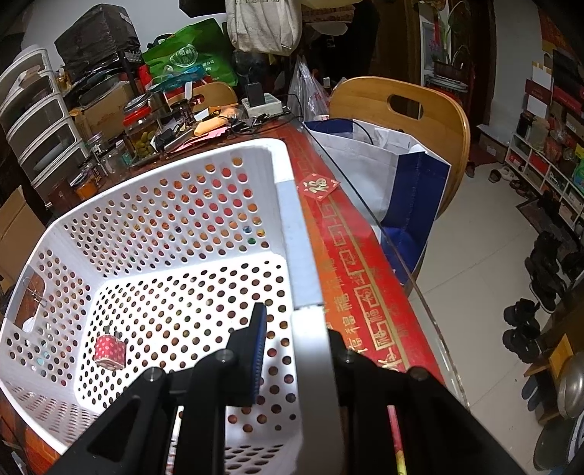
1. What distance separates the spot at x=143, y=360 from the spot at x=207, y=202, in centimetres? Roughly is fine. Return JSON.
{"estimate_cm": 16}
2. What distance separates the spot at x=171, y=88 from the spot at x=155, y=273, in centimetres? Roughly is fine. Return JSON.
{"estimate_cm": 101}
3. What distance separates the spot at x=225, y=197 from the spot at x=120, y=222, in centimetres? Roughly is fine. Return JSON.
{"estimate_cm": 12}
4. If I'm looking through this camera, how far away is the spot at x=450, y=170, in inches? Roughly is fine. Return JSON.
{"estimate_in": 14}
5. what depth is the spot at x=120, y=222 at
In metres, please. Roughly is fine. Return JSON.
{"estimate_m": 0.19}
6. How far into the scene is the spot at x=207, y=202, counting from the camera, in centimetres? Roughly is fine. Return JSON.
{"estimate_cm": 19}
